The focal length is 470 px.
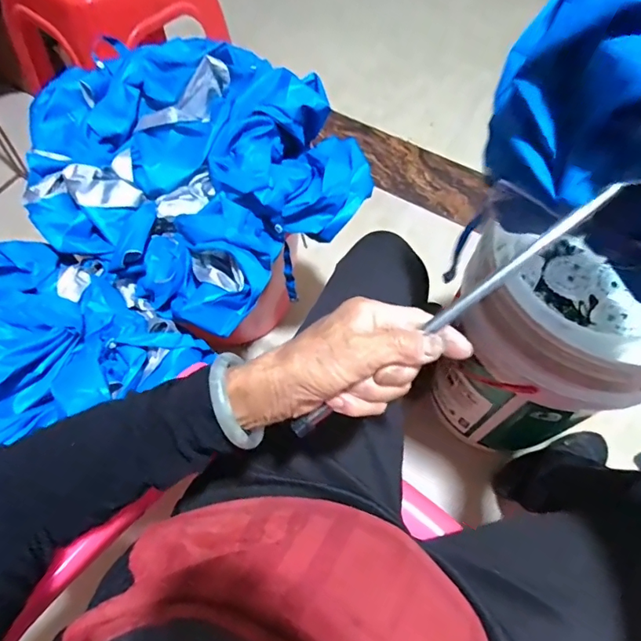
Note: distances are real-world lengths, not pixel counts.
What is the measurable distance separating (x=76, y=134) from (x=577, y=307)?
2.348 feet

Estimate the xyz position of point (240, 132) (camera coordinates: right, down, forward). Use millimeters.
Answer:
(-102, -236, 618)

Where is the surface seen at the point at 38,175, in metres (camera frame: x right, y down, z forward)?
(-0.366, -0.186, 0.618)

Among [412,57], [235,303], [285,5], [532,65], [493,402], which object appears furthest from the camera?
[285,5]

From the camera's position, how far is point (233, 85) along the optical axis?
0.644m

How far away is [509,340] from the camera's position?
63.0cm

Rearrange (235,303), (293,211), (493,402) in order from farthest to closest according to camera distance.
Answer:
(493,402), (293,211), (235,303)

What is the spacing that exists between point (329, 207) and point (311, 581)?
18.63 inches

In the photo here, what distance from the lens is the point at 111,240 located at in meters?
0.601

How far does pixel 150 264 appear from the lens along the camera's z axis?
56.9 cm

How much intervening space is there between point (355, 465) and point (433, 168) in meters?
0.982

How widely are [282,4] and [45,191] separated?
145.7 centimetres

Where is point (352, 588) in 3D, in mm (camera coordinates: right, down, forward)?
(21, 176, 300)

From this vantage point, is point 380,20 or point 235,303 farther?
point 380,20

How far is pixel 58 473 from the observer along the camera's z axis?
0.299m

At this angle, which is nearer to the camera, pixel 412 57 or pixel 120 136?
pixel 120 136

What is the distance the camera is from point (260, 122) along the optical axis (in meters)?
0.604

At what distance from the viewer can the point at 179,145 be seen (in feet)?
2.087

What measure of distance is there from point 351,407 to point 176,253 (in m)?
0.343

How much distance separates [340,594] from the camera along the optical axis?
29.4 cm

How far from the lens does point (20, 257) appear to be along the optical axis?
1.947 ft

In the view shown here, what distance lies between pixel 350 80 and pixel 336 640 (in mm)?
1535
